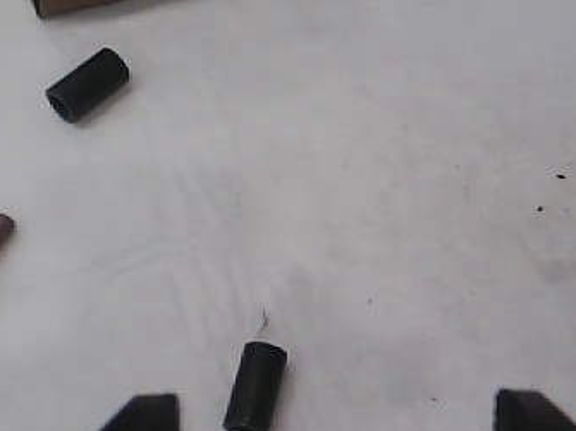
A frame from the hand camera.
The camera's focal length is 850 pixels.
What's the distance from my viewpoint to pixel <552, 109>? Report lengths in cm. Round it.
41 cm
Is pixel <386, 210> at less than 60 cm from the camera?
yep
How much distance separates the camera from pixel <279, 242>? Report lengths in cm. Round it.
36 cm
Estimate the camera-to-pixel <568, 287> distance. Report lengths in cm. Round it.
37 cm
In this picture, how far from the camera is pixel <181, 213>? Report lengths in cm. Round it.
36 cm
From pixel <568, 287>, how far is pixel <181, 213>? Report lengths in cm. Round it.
17 cm
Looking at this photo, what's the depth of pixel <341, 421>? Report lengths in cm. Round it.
33 cm
